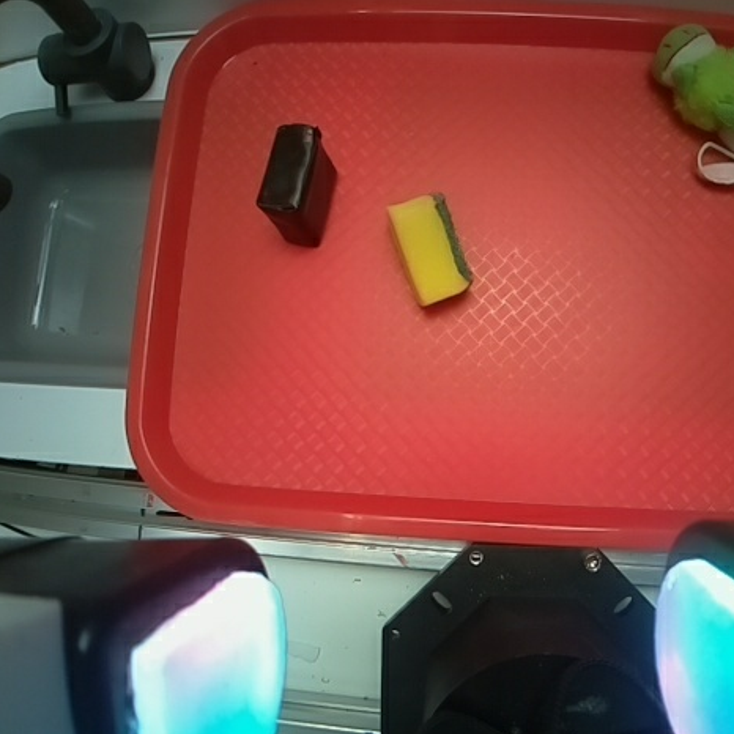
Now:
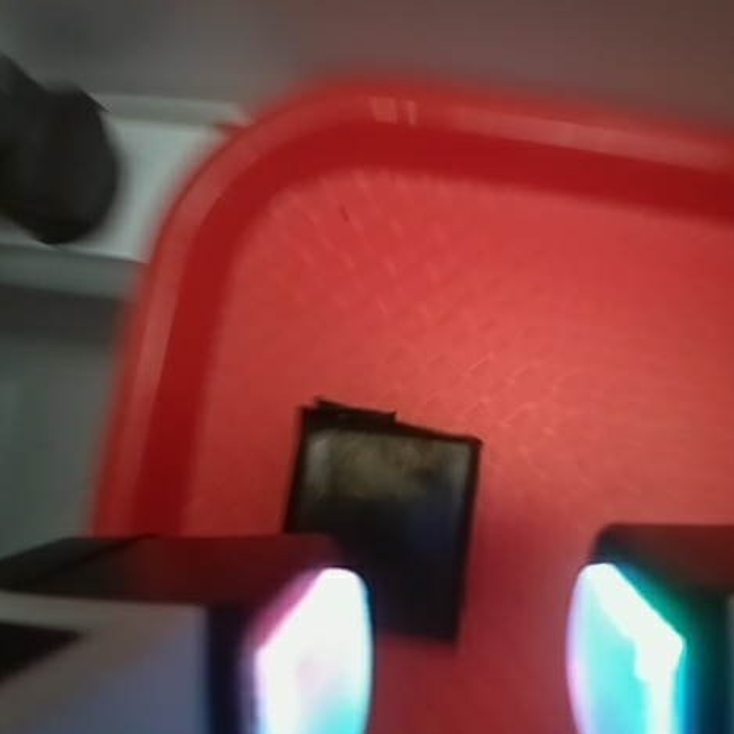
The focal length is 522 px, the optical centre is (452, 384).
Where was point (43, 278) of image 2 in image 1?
[119, 115]
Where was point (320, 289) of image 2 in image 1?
[248, 98]
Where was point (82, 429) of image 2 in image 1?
[139, 208]
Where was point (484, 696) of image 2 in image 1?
[331, 261]
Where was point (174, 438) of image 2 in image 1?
[187, 164]
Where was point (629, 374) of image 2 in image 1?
[389, 116]
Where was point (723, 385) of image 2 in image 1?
[434, 116]
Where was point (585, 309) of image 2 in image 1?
[367, 91]
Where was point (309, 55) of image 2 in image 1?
out of view
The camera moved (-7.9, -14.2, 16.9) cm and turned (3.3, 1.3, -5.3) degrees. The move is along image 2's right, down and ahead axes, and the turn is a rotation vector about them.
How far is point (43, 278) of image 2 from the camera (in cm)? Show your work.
Same point in image 1: (119, 115)
Lens distortion: too large to triangulate
Depth by eye: about 15.3 cm
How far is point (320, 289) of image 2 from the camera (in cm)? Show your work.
Same point in image 1: (248, 98)
Lens distortion: too large to triangulate
Depth by eye: about 14.5 cm
